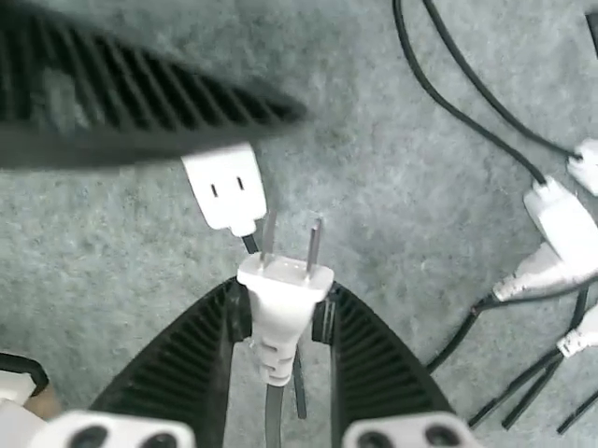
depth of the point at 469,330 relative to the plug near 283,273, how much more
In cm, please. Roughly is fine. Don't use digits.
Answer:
fourteen centimetres
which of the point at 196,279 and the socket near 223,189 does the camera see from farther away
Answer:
the point at 196,279
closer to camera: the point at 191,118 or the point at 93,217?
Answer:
the point at 191,118
